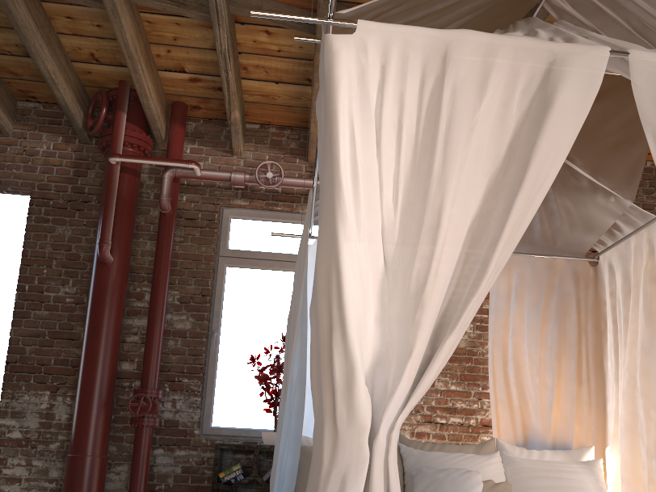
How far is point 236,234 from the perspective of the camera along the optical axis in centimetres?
573

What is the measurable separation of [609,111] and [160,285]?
3265 millimetres

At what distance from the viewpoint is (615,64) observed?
2.94 meters

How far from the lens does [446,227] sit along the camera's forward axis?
6.58 ft

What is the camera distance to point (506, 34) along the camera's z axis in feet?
7.47

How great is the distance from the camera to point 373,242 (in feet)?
6.73

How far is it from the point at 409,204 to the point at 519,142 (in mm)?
391

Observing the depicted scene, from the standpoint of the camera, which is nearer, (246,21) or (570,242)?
(570,242)

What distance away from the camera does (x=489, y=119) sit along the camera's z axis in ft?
7.00

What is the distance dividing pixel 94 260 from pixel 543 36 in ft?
12.4

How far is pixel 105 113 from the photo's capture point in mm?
5365

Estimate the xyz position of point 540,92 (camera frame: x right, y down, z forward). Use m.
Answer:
(0.64, -0.46, 2.16)

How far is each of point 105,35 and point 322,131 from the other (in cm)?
317

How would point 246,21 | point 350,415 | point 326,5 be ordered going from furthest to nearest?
point 246,21, point 326,5, point 350,415

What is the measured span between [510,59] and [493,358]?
2.42m

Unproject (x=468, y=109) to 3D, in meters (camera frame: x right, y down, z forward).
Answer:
(0.41, -0.40, 2.10)

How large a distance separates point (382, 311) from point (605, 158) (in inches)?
83.3

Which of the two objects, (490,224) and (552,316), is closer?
(490,224)

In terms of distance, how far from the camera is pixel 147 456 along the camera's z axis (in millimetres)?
4929

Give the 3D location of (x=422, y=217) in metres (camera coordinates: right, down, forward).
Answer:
(0.27, -0.08, 2.04)

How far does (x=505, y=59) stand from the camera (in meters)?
2.17

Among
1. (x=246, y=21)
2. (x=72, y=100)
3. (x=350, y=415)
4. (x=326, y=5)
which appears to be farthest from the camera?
(x=72, y=100)

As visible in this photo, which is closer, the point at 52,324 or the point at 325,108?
the point at 325,108
